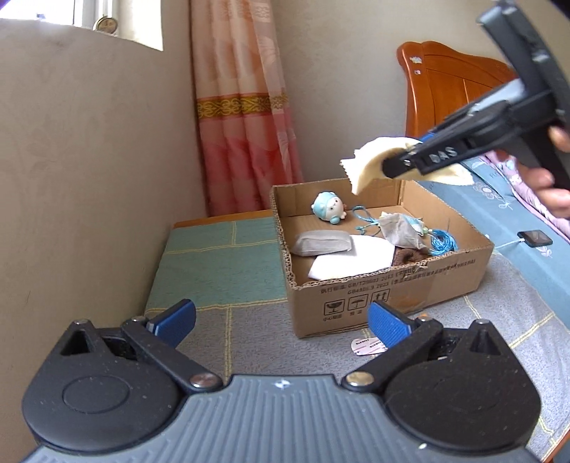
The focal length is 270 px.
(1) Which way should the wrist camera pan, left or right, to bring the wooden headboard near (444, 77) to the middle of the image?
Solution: right
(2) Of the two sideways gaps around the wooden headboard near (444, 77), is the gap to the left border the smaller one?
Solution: no
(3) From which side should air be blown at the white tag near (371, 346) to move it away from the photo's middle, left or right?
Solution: left
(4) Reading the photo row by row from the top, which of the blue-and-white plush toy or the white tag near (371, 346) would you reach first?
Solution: the blue-and-white plush toy
